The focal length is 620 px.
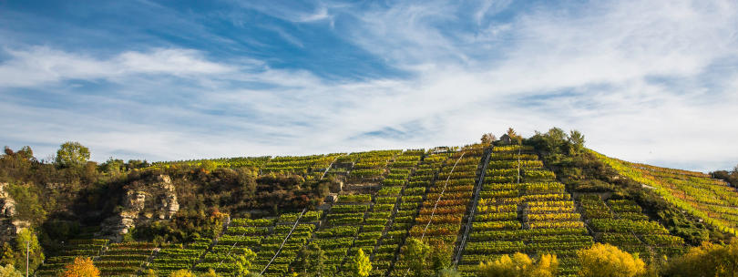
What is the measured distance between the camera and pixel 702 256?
6170cm

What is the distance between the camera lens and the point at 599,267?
63.2 metres

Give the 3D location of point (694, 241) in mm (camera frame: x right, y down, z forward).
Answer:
(40528, 12872, 74608)

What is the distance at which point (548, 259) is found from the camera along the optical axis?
65452 mm

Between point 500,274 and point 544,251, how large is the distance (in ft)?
41.2

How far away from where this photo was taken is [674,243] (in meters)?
74.0

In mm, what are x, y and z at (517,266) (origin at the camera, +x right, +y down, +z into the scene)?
(16084, 13797, 65774)

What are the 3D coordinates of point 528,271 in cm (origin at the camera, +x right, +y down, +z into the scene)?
(1715, 1419, 6526)

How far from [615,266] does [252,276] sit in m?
42.3

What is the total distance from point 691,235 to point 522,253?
23.3m

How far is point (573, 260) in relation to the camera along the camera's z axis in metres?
74.0

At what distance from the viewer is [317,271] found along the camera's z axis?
263 ft

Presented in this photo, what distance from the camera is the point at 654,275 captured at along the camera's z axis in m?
63.5

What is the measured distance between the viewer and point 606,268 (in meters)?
63.0

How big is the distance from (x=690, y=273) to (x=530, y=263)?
16.1 meters

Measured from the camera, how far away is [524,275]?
65.4 metres

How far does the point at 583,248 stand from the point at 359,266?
2809cm
